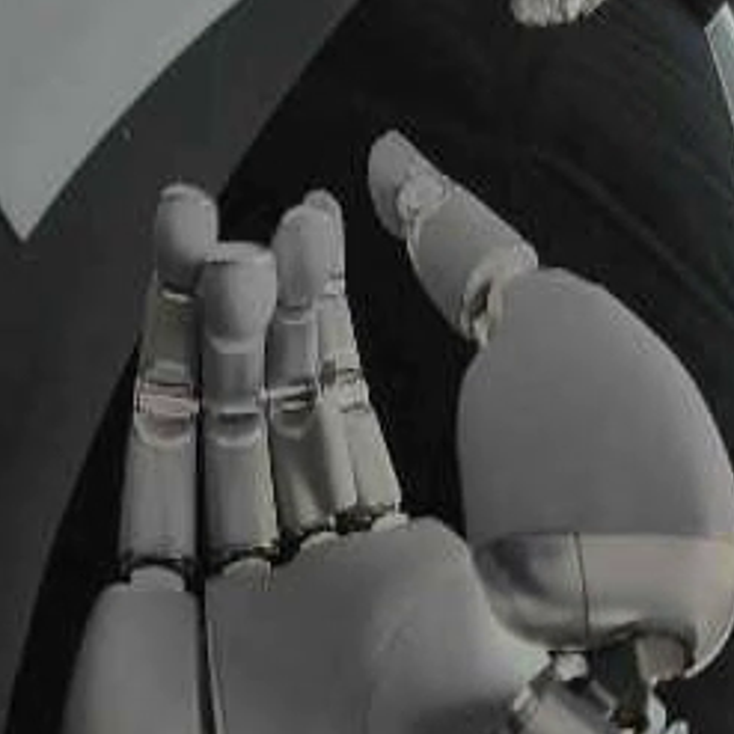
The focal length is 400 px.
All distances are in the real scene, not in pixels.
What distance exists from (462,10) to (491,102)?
29.1cm

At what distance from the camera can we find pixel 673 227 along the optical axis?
1.03m

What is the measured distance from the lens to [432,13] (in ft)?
2.93

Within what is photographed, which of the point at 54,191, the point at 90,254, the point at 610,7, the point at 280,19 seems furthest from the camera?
the point at 610,7

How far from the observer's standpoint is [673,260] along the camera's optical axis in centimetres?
99.3

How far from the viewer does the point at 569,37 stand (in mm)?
1087

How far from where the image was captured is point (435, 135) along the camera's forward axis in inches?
32.81

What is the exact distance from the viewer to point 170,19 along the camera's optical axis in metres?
0.16

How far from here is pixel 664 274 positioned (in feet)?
3.17

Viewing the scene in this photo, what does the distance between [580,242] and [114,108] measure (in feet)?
3.34

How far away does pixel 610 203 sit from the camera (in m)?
0.97

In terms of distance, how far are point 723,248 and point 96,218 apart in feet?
5.75

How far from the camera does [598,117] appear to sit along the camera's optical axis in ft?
3.42

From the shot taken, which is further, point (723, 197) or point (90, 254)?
point (723, 197)

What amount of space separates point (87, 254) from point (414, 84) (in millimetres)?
828

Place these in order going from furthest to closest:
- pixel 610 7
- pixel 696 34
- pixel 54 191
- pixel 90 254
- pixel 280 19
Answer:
pixel 696 34
pixel 610 7
pixel 280 19
pixel 90 254
pixel 54 191

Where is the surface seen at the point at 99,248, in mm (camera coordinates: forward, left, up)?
(197, 154, 49)

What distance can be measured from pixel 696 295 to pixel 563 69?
2.424 feet

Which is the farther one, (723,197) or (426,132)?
(723,197)

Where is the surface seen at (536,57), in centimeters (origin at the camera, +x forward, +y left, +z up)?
(100.6, -51.9, 76.0)

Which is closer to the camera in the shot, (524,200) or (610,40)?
(524,200)

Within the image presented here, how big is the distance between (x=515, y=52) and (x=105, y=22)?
3.960 ft

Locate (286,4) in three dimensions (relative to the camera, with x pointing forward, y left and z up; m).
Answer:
(0.268, 0.072, 0.233)
